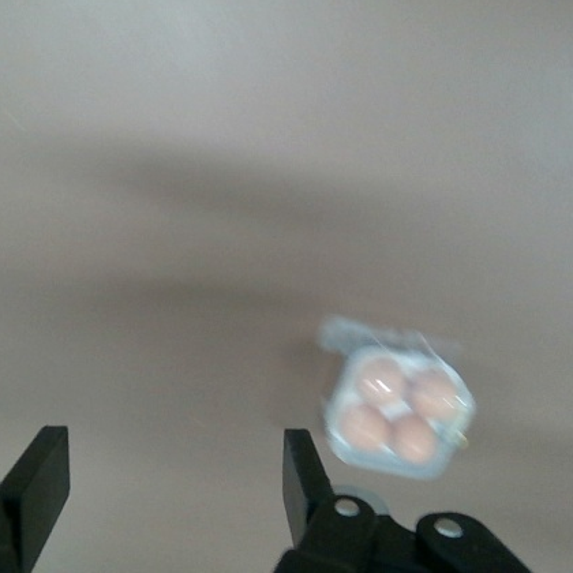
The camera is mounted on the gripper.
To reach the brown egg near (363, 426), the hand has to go right.
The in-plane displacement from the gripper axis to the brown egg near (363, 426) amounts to 14.5 centimetres to the right and 11.6 centimetres down.
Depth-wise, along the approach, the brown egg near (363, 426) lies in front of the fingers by 28.8 centimetres.
